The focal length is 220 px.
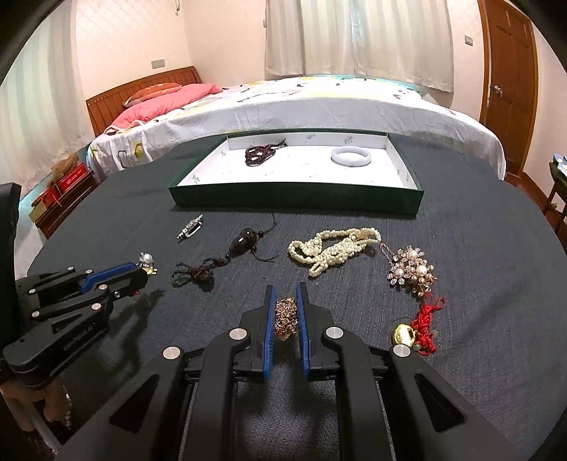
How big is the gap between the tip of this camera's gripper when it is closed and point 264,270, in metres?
0.068

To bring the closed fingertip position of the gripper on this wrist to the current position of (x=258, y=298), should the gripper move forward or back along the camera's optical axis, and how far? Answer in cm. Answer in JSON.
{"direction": "forward", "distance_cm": 4.4}

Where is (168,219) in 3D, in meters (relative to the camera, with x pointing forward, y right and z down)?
(0.271, -0.166, -0.025)

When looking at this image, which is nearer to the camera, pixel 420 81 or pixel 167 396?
pixel 167 396

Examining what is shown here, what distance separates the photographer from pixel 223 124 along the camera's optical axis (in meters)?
0.611

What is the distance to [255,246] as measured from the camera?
0.706 ft

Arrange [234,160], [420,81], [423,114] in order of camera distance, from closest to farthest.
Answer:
[234,160]
[423,114]
[420,81]

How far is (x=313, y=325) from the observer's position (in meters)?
0.082

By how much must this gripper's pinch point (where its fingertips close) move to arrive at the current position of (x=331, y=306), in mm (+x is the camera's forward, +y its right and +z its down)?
(31, 33, 17)

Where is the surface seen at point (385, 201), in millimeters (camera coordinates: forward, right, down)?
(219, 109, -39)

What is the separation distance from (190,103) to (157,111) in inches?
11.06

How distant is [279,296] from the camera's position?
172 mm

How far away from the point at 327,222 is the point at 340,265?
5.8cm

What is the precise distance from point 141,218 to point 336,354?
0.335m

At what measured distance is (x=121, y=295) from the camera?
0.127m

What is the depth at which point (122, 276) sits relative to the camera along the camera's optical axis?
0.134 meters

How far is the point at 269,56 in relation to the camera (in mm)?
1441

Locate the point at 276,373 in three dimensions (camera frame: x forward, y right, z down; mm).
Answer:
(127, -7, 92)

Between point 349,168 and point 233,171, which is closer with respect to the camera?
point 349,168

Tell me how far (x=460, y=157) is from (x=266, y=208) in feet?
1.592

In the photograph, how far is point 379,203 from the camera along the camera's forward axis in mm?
222

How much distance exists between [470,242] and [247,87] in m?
1.714

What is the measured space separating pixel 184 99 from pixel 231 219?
143.0cm

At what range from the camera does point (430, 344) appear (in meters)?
0.113

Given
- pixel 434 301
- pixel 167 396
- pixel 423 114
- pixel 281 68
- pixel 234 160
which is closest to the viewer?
pixel 167 396

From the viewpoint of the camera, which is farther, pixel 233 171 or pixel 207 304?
pixel 233 171

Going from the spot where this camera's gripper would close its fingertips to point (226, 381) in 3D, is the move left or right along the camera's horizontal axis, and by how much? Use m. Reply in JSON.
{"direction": "left", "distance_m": 0.019}
